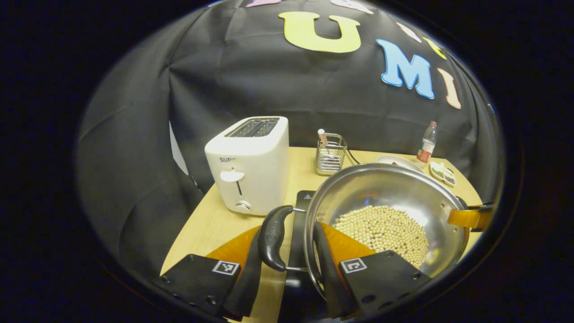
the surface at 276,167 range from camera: 23.0 centimetres.
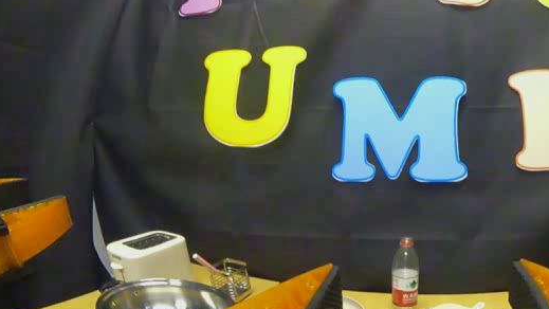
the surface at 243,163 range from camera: 98.3 centimetres.
